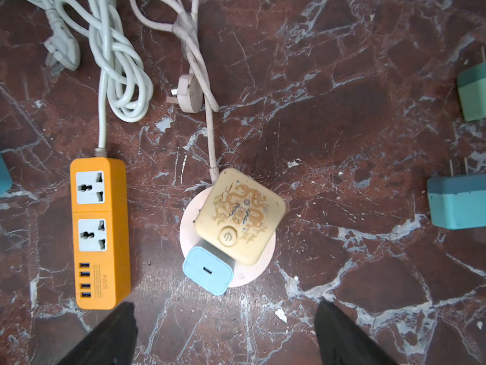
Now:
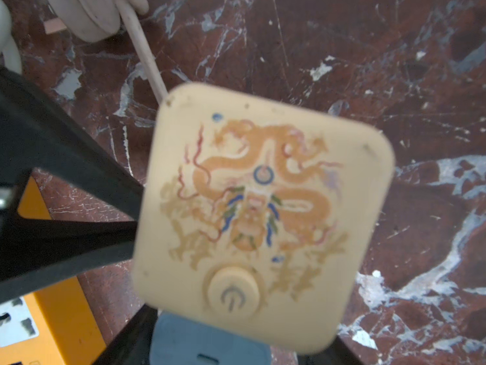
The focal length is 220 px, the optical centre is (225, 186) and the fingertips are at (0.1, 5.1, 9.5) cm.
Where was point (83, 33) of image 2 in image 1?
[185, 109]
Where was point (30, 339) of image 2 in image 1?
[100, 251]
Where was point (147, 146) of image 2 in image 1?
[194, 170]
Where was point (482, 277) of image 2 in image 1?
[349, 296]
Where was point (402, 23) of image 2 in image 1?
[335, 156]
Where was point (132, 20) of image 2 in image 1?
[209, 113]
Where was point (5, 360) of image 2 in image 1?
[79, 259]
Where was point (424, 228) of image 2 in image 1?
[325, 260]
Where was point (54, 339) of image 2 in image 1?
[113, 255]
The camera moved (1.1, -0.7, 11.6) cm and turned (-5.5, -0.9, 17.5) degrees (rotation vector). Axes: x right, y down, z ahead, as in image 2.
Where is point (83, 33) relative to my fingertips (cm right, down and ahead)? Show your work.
Match in image 1: (185, 109)
Lens distortion: small
With the camera's turn undone = (185, 109) rotated by (5.5, 0.9, -17.5) degrees = (162, 101)
Disparity in x = 162 - 83 = 79 px
Pixels from centre = 162 - 225 = -63 px
Depth = (focal length * move right - pixels from centre * move ahead) / disparity = (220 * 1.1 - (-63) * 11.6) / 79 = (242 - (-730.8)) / 79 = 972.8 / 79 = 12.3 cm
Right of the camera ≈ -7.9 cm
Down from the camera ≈ -8.0 cm
Offset = (right, down, depth) - fingertips = (-7.9, -8.0, 12.3) - (0.1, 5.1, 9.5) = (-8.0, -13.1, 2.8) cm
Between the fingers? no
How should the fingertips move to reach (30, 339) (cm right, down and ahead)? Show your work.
Match in image 1: (100, 251)
Lens distortion: small
With the camera's turn undone = (100, 251) rotated by (5.5, 0.9, -17.5) degrees = (129, 261)
Disparity in x = 129 - 30 = 99 px
Pixels from centre = 129 - 225 = -96 px
Depth = (focal length * move right - pixels from centre * move ahead) / disparity = (220 * 1.1 - (-96) * 11.6) / 99 = (242 - (-1113.6)) / 99 = 1355.6 / 99 = 13.7 cm
Right of the camera ≈ -12.2 cm
Down from the camera ≈ 9.0 cm
Offset = (right, down, depth) - fingertips = (-12.2, 9.0, 13.7) - (0.1, 5.1, 9.5) = (-12.3, 3.9, 4.2) cm
Between the fingers? no
